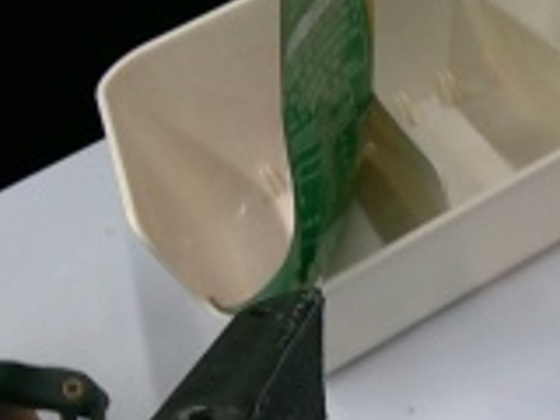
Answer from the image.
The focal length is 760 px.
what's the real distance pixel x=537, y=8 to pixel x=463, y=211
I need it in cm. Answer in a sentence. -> The actual distance between pixel x=537, y=8 and pixel x=463, y=211 is close to 17.3 centimetres.
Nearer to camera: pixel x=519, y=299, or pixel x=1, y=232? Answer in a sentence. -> Between pixel x=519, y=299 and pixel x=1, y=232, the lens is nearest to pixel x=519, y=299.
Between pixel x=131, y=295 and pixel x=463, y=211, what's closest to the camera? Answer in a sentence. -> Between pixel x=131, y=295 and pixel x=463, y=211, the one closer to the camera is pixel x=463, y=211.
